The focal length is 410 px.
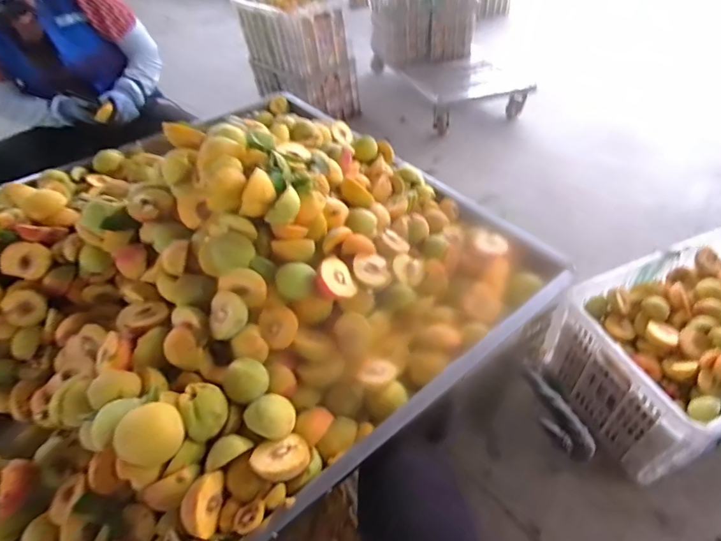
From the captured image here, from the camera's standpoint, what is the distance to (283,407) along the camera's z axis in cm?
52.8

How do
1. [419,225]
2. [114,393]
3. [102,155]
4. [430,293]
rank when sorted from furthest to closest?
1. [102,155]
2. [419,225]
3. [430,293]
4. [114,393]

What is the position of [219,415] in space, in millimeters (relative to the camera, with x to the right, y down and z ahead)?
(-166, 175, 511)

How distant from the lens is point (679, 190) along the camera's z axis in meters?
1.552

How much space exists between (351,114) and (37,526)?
2.095 m

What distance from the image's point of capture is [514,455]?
35.29 inches

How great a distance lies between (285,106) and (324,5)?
786mm

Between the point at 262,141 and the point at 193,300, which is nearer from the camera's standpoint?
the point at 193,300

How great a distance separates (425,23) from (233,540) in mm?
2409

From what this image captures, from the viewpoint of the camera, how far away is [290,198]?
61.4cm

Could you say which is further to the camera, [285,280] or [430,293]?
[430,293]

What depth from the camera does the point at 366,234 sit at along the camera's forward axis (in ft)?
2.358

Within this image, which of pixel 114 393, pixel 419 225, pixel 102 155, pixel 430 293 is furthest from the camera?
pixel 102 155

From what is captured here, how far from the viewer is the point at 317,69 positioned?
1.977m

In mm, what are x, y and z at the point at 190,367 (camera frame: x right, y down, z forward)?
(-221, 128, 566)

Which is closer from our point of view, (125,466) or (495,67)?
(125,466)

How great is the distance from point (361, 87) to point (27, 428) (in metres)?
2.069

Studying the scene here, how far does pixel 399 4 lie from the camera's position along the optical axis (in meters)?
2.100

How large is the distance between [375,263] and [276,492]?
346 mm

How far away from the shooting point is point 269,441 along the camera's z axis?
20.14 inches

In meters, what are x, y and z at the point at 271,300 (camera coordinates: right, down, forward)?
(-0.124, 0.043, 0.604)

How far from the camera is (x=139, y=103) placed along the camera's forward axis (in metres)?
1.324

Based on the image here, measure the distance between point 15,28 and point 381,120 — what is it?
148.1 centimetres
